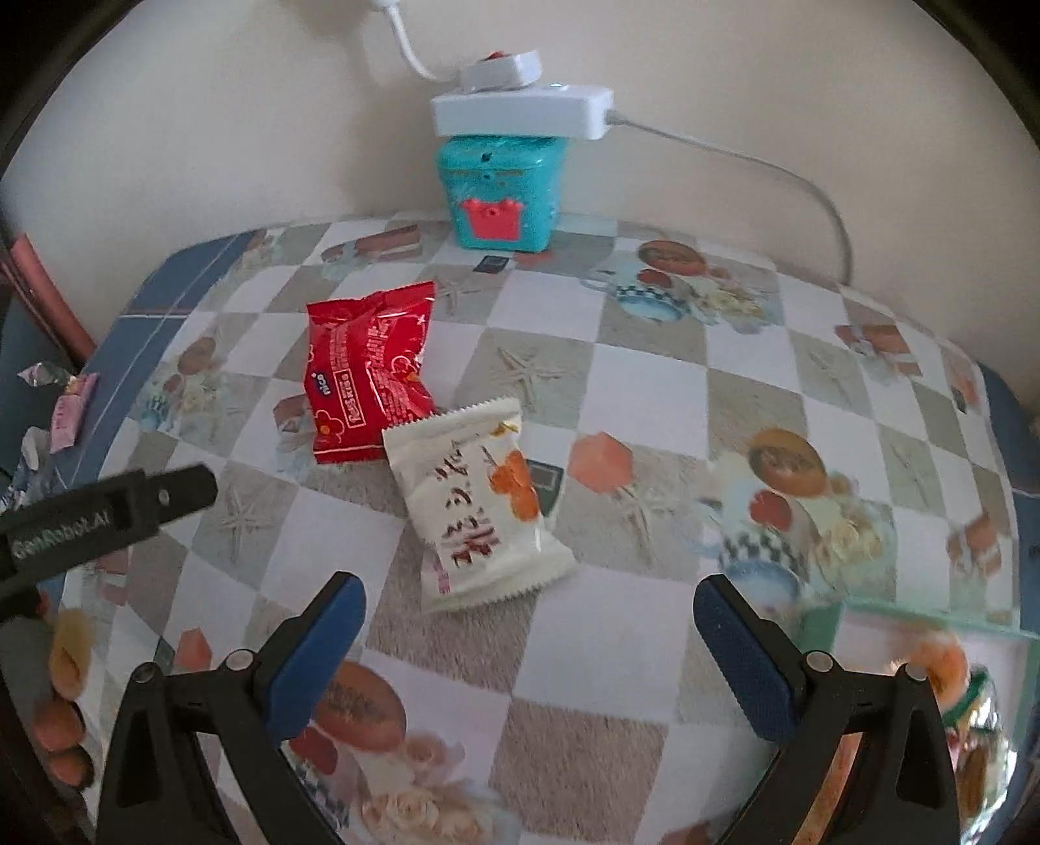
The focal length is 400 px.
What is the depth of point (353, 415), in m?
0.17
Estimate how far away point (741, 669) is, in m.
0.07
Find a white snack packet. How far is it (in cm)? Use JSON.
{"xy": [478, 504], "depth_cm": 15.8}
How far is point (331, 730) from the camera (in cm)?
13.0
